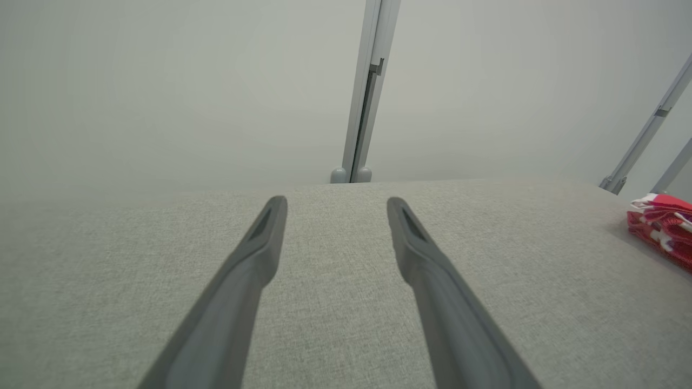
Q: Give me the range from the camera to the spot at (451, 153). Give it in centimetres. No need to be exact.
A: The camera is 73 cm from the spot at (451, 153).
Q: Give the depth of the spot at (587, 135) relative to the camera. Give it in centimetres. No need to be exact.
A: Estimated at 84 cm.
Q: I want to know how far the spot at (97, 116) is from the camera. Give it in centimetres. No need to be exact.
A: Its depth is about 47 cm.
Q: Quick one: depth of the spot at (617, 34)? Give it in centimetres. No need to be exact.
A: Approximately 66 cm.
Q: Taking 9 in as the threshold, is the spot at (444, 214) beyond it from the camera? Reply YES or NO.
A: YES
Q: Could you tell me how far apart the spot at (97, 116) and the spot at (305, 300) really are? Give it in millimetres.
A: Somewhere around 544 mm.
